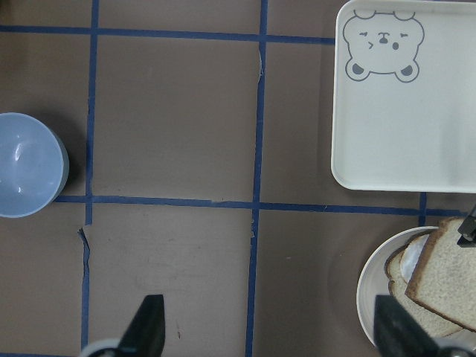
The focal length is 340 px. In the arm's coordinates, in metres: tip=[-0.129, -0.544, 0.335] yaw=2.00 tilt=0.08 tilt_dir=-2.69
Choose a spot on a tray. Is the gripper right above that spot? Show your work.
Tray: at (404, 122)
Going straight down, the gripper lands at: (249, 213)
Error right in the image ≈ 0.223 m
Error up in the image ≈ 0.129 m
Image right, in the arm's axes = (cos(yaw), sin(yaw)) = (cos(2.00), sin(2.00)) = (-0.416, 0.909)
Image up, in the arm's axes = (-sin(yaw), cos(yaw)) = (-0.909, -0.416)
Move = error right * image right + error up * image up = 0.223 * (-0.416, 0.909) + 0.129 * (-0.909, -0.416) = (-0.210, 0.149) m
Goal = tip + move = (-0.129, -0.544) + (-0.210, 0.149) = (-0.339, -0.395) m
Distance to move = sqrt((-0.210)^2 + 0.149^2) = 0.257 m
Lined up (within 0.02 m)? 0.257 >= 0.02, so no
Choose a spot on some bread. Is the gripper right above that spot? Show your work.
Bread: at (442, 284)
Going straight down, the gripper lands at: (249, 213)
Error right in the image ≈ 0.255 m
Error up in the image ≈ -0.092 m
Image right, in the arm's axes = (cos(yaw), sin(yaw)) = (cos(2.00), sin(2.00)) = (-0.416, 0.909)
Image up, in the arm's axes = (-sin(yaw), cos(yaw)) = (-0.909, -0.416)
Move = error right * image right + error up * image up = 0.255 * (-0.416, 0.909) + (-0.092) * (-0.909, -0.416) = (-0.022, 0.270) m
Goal = tip + move = (-0.129, -0.544) + (-0.022, 0.270) = (-0.151, -0.274) m
Distance to move = sqrt((-0.022)^2 + 0.270^2) = 0.271 m
Lined up (within 0.02 m)? 0.271 >= 0.02, so no
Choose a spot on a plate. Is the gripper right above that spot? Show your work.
Plate: at (372, 284)
Going straight down, the gripper lands at: (249, 213)
Error right in the image ≈ 0.177 m
Error up in the image ≈ -0.104 m
Image right, in the arm's axes = (cos(yaw), sin(yaw)) = (cos(2.00), sin(2.00)) = (-0.416, 0.909)
Image up, in the arm's axes = (-sin(yaw), cos(yaw)) = (-0.909, -0.416)
Move = error right * image right + error up * image up = 0.177 * (-0.416, 0.909) + (-0.104) * (-0.909, -0.416) = (0.021, 0.204) m
Goal = tip + move = (-0.129, -0.544) + (0.021, 0.204) = (-0.108, -0.340) m
Distance to move = sqrt(0.021^2 + 0.204^2) = 0.205 m
Lined up (within 0.02 m)? 0.205 >= 0.02, so no
